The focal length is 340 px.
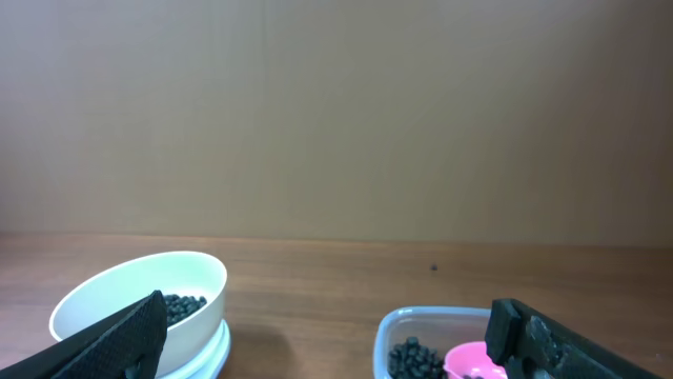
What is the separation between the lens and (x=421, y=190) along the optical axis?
0.618 metres

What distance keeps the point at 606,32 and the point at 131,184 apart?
0.883 meters

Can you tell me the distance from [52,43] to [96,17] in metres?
0.114

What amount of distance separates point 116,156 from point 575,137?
85.7cm

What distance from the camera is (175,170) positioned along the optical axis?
687mm

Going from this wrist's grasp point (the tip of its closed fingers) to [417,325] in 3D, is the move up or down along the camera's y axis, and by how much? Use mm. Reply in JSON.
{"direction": "down", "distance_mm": 106}

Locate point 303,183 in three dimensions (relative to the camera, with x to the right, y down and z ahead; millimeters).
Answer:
(-56, -10, 651)

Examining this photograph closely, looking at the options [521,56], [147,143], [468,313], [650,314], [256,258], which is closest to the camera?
[468,313]

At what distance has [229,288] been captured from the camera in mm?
534

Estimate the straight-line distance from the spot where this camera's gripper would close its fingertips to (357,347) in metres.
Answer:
0.348

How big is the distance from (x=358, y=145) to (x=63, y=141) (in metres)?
0.620

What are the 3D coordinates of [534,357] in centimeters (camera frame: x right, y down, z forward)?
(4.6, 3.9, 7.8)

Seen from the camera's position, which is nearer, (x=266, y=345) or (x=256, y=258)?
(x=266, y=345)

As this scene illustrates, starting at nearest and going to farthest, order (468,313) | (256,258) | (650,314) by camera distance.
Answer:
(468,313) < (650,314) < (256,258)

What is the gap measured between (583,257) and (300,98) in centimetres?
55.1

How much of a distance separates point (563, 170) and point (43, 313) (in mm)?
848

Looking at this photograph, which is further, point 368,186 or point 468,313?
point 368,186

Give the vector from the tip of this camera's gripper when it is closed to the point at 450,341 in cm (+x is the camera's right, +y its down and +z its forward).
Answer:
(12.1, 12.2, 25.3)

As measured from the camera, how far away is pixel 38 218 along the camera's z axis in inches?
30.94

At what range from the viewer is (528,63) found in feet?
1.728

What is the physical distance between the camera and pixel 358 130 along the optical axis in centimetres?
60.2

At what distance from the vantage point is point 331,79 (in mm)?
583

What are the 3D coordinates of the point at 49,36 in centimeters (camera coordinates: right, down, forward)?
(-53.7, -28.9, 64.1)

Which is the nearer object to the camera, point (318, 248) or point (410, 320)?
point (410, 320)

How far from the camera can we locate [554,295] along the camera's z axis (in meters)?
0.475

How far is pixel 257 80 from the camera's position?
604 millimetres

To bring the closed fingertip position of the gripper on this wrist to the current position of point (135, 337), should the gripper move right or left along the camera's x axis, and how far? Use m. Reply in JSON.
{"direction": "left", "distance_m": 0.047}
